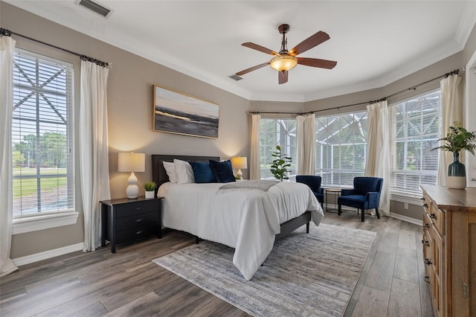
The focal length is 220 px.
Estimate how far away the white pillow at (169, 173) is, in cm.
389.3
